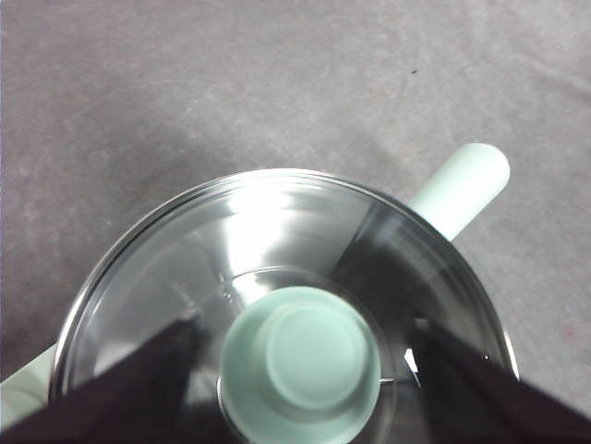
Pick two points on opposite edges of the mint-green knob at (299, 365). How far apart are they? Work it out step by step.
Actual span ≈ 4.4 cm
Endpoints: (220, 365), (380, 365)
Apparent span = 380 − 220 = 160 px
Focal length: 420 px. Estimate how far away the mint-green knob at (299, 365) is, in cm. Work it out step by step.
Distance from the camera = focal length × actual span / apparent span = 420 × 4.4 / 160 = 11.6 cm
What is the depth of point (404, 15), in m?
0.431
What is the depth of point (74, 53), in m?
0.359
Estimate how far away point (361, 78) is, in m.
0.389
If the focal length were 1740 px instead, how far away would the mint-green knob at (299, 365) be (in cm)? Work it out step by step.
Distance from the camera = focal length × actual span / apparent span = 1740 × 4.4 / 160 = 47.9 cm
